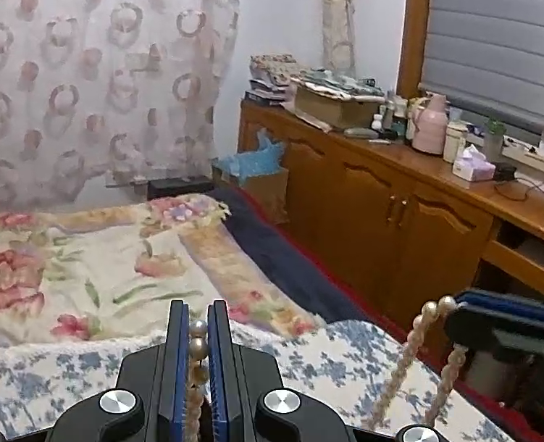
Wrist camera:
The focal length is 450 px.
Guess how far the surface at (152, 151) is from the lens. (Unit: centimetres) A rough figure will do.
219 centimetres
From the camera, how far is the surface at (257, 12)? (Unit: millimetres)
2243 millimetres
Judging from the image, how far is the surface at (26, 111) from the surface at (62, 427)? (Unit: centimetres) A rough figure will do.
207 centimetres
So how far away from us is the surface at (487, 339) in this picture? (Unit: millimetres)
164 millimetres
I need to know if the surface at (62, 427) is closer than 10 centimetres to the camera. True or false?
True
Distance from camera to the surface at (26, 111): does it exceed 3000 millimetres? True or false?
False
